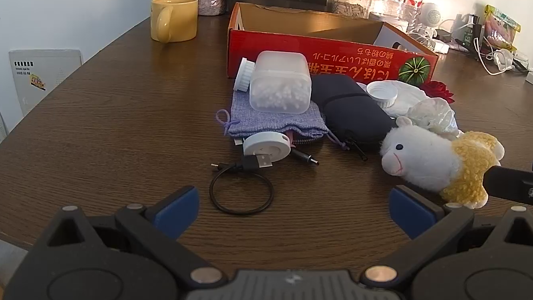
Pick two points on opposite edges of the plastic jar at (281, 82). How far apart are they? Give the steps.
Actual span ≈ 6.3 cm
Edge pixels: (250, 80), (311, 84)
Span in the image = sqrt((311 - 250)^2 + (84 - 80)^2) = 61 px
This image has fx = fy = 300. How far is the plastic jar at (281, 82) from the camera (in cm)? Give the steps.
Depth = focal length * actual span / span in the image = 300 * 6.3 / 61 = 31.0 cm
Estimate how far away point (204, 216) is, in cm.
20.7
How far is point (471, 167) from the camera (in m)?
0.22
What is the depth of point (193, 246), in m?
0.18
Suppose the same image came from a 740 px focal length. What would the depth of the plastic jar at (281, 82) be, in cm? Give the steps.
Depth = focal length * actual span / span in the image = 740 * 6.3 / 61 = 76.4 cm
